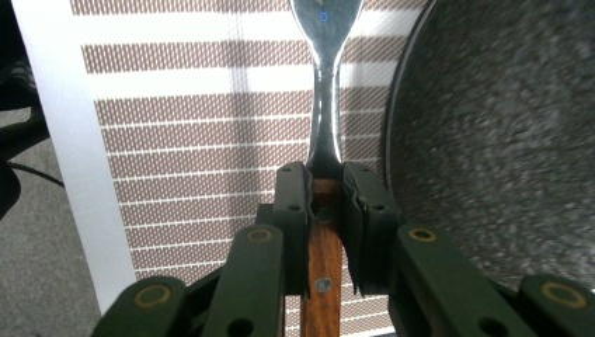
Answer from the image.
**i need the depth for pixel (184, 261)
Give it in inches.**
7

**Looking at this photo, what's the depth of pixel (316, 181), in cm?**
9

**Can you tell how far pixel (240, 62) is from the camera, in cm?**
14

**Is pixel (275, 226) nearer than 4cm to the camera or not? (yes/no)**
No

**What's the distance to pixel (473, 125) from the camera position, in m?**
0.15

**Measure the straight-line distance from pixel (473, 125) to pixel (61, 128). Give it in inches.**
8

